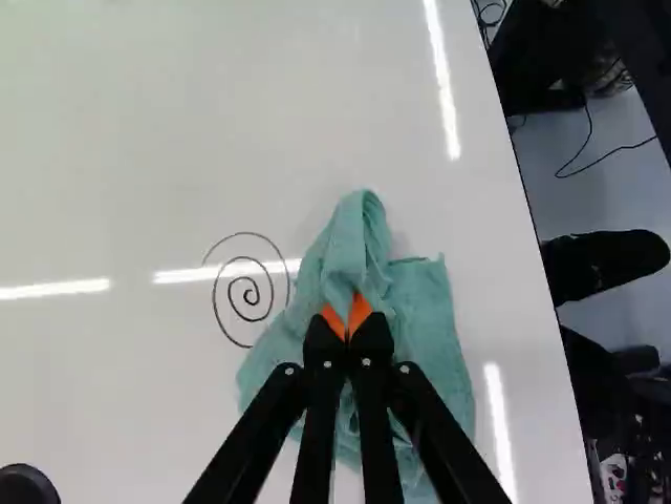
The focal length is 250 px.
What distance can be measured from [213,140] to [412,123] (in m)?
0.20

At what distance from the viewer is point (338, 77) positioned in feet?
0.84

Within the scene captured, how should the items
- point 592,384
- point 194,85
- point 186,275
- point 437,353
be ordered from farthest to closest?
point 592,384 → point 194,85 → point 186,275 → point 437,353

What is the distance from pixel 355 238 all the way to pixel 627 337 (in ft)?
4.57

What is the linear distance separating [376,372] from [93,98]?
1.252 ft

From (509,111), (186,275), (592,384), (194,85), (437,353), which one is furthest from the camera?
(509,111)

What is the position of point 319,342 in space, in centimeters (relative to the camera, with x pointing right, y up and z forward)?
(-1.5, -4.4, 13.8)

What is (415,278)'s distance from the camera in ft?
0.71

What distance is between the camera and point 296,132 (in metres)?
0.25

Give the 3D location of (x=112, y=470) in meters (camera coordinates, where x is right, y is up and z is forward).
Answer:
(-0.197, -0.175, 0.202)

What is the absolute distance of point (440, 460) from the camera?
90 millimetres

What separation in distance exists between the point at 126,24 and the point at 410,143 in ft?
1.12

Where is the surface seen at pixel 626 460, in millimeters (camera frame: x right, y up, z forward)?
(922, -647, 776)

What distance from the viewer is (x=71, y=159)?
0.24 metres

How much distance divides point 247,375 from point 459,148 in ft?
0.94

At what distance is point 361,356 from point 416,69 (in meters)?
0.29

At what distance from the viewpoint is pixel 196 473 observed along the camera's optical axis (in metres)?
0.20

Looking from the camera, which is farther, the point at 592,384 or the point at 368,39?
the point at 592,384

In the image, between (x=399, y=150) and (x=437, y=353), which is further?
(x=399, y=150)

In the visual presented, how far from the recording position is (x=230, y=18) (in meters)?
0.27

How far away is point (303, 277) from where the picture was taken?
204mm

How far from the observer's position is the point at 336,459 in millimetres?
200

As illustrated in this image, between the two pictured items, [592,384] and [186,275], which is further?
[592,384]
